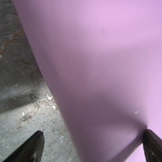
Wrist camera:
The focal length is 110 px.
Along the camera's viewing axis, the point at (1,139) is 127 mm out.
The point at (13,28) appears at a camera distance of 100 mm.
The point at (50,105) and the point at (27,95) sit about 26 mm from each other.
